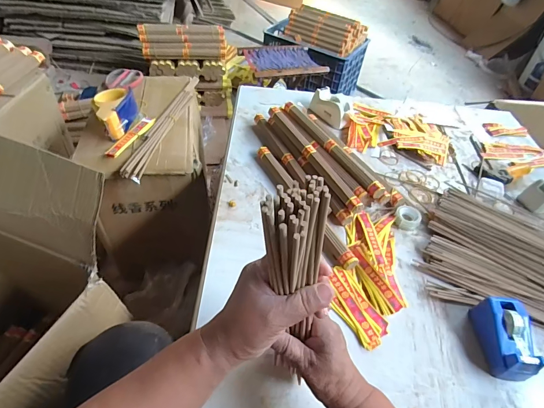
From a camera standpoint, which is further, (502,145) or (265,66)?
(265,66)

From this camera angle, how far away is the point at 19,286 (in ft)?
2.438

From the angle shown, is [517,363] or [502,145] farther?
[502,145]

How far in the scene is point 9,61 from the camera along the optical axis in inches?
31.63

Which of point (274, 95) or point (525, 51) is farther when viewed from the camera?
point (525, 51)

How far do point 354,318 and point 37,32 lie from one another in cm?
182.7

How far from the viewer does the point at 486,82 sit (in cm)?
201.0

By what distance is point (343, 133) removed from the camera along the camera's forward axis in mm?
807

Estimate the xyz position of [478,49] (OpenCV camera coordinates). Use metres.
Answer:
(1.425, -1.068, 2.274)

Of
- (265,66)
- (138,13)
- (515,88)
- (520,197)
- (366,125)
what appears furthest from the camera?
(515,88)

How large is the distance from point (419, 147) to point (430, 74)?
157.2 cm

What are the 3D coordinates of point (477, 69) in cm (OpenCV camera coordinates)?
(132.9, -87.1, 212.6)

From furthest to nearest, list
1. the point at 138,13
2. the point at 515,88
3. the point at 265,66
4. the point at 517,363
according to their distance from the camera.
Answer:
1. the point at 515,88
2. the point at 138,13
3. the point at 265,66
4. the point at 517,363

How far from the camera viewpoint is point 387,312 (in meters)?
0.487

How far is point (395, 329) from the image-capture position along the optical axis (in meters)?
0.475

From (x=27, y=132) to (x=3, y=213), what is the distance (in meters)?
0.380

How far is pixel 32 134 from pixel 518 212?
3.751 feet

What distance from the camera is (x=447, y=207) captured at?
0.623 meters

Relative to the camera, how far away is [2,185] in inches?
20.81

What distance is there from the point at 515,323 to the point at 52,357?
63.1 cm

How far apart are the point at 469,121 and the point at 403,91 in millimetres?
1087

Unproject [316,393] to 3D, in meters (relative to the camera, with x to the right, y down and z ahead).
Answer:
(0.042, 0.180, 0.313)

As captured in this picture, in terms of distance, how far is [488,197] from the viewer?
2.249 ft
